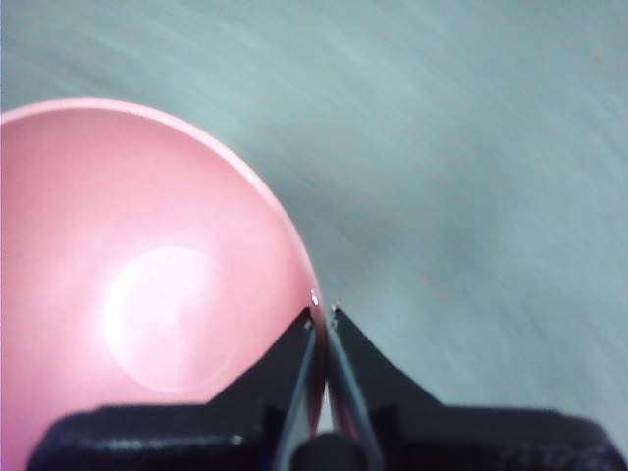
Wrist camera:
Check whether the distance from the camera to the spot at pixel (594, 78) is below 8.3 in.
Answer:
No.
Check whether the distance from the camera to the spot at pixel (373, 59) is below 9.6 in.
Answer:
No.
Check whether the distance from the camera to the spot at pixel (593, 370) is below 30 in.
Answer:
Yes.
